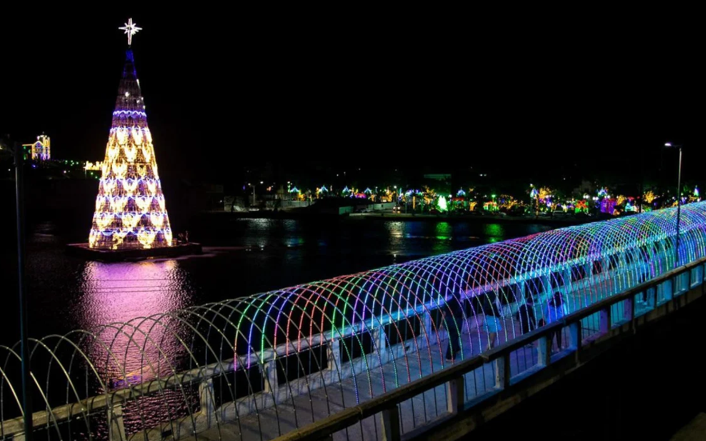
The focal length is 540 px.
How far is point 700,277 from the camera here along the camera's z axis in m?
15.1

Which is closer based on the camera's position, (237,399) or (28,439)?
(28,439)

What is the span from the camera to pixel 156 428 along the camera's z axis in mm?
6699

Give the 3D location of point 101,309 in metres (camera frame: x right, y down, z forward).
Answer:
(-7.29, 2.58, 15.53)

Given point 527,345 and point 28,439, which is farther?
point 527,345

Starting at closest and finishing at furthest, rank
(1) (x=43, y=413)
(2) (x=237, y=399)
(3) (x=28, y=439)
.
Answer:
1. (3) (x=28, y=439)
2. (1) (x=43, y=413)
3. (2) (x=237, y=399)

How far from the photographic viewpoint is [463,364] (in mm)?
6760

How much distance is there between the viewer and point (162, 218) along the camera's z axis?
2721cm

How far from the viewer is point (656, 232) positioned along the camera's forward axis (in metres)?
19.4

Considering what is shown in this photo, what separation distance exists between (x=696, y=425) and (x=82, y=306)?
50.8 ft

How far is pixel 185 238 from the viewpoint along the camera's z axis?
99.6 feet

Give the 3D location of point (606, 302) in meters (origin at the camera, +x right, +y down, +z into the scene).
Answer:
(4.65, 1.50, 9.96)

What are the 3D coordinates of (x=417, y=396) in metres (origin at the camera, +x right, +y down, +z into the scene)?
(0.93, 2.52, 7.73)

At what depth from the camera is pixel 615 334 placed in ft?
34.4

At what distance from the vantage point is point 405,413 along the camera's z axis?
729cm

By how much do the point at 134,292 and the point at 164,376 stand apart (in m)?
9.02

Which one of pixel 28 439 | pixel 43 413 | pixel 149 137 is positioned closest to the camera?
pixel 28 439

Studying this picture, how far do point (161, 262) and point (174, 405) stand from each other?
17598 mm

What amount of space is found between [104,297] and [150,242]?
9897mm

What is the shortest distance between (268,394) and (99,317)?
353 inches

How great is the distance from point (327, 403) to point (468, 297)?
4.59 meters

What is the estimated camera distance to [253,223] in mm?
50540
